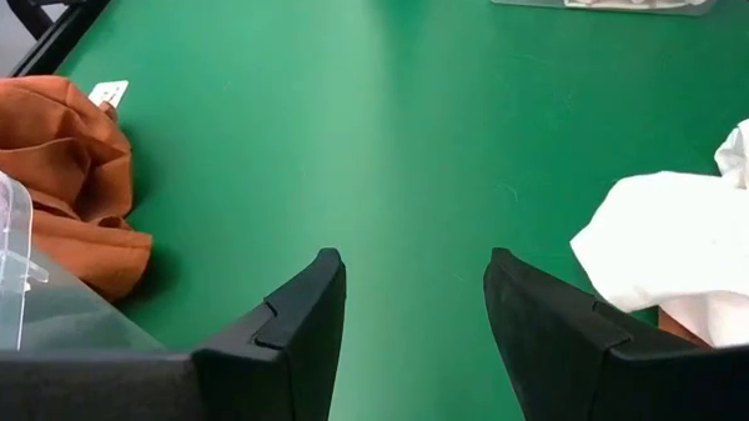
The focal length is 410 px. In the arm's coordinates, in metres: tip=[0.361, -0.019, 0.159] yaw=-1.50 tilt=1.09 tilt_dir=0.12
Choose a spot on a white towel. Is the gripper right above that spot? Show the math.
White towel: at (684, 252)
Where the gripper would land: (421, 416)
Error right in the picture ≈ 0.132 m
Error up in the picture ≈ 0.053 m
Picture right, in the arm's axes = (cos(yaw), sin(yaw)) = (cos(-1.50), sin(-1.50)) = (0.071, -0.997)
Picture up, in the arm's axes = (-sin(yaw), cos(yaw)) = (0.997, 0.071)
Move = error right · picture right + error up · picture up = 0.132 · (0.071, -0.997) + 0.053 · (0.997, 0.071) = (0.062, -0.128) m
Goal = tip + move = (0.361, -0.019) + (0.062, -0.128) = (0.423, -0.147) m
Distance to move = √(0.062² + (-0.128)²) = 0.142 m
Lined up (within 0.02 m)? 0.142 ≥ 0.02, so no
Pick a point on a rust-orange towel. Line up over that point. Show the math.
Rust-orange towel: at (60, 173)
Where the gripper would land: (421, 416)
Error right in the picture ≈ -0.229 m
Error up in the picture ≈ 0.134 m
Picture right, in the arm's axes = (cos(yaw), sin(yaw)) = (cos(-1.50), sin(-1.50)) = (0.071, -0.997)
Picture up, in the arm's axes = (-sin(yaw), cos(yaw)) = (0.997, 0.071)
Move = error right · picture right + error up · picture up = -0.229 · (0.071, -0.997) + 0.134 · (0.997, 0.071) = (0.117, 0.238) m
Goal = tip + move = (0.361, -0.019) + (0.117, 0.238) = (0.478, 0.219) m
Distance to move = √(0.117² + 0.238²) = 0.265 m
Already lined up (within 0.02 m)? 0.265 ≥ 0.02, so no
